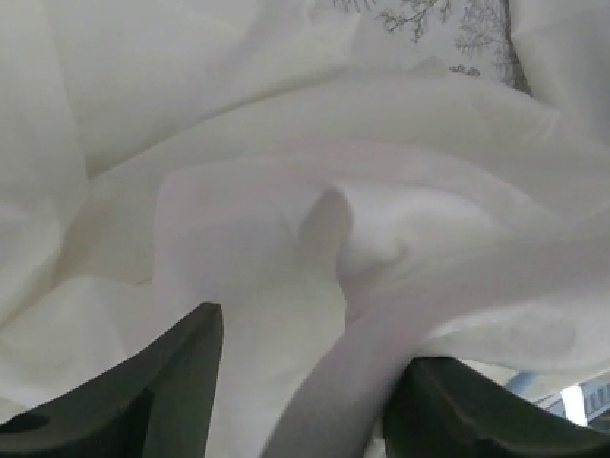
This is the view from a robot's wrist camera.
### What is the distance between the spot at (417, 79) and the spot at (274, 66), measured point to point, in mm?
It's about 94 millimeters.

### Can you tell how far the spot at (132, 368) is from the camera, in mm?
I'd estimate 100 millimeters.

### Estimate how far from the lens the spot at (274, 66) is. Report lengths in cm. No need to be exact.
Roughly 35 centimeters from the viewpoint.

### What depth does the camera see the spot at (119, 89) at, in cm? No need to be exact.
31 centimeters.

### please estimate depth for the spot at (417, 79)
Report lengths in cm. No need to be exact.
I'd estimate 37 centimeters.

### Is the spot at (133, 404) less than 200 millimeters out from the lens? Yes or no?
yes

